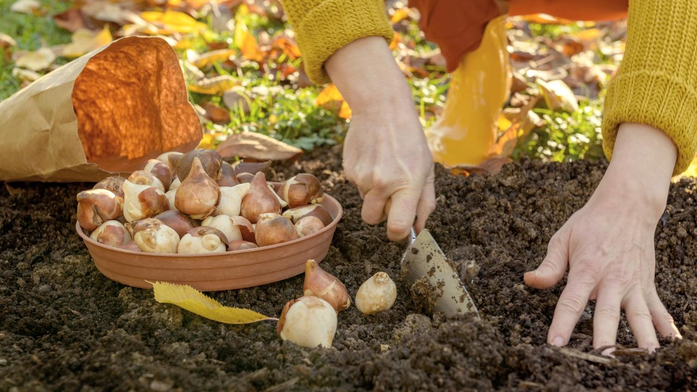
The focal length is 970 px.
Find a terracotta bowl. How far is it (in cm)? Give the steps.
Pixel: (215, 263)
Endpoints: (100, 271), (328, 248)
Span in pixels = √((328 - 100)² + (271 - 248)²) = 229 px
Actual span ≈ 21.7 cm
Depth = focal length · actual span / span in pixels = 970 · 21.7 / 229 = 91.9 cm
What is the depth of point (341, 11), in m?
0.945
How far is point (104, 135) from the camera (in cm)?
119.4
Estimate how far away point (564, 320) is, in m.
0.845
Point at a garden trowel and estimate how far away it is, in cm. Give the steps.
Pixel: (435, 276)
Endpoints: (408, 238), (477, 319)
Span in pixels = √((477 - 408)² + (319 - 238)²) = 106 px
Actual span ≈ 10.1 cm
Depth = focal length · actual span / span in pixels = 970 · 10.1 / 106 = 92.4 cm
